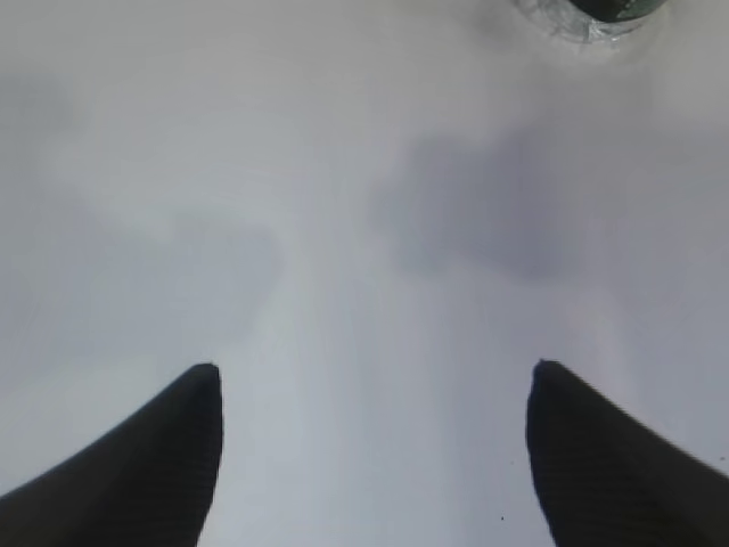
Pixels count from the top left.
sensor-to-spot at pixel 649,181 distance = 28 centimetres
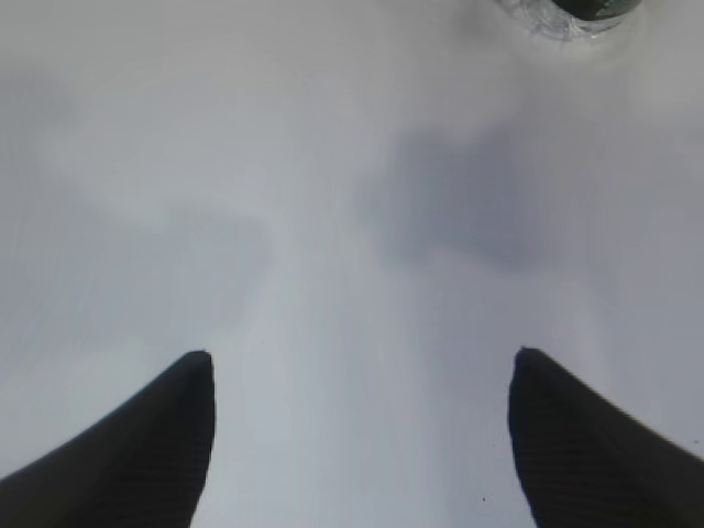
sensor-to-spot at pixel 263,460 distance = 26 centimetres
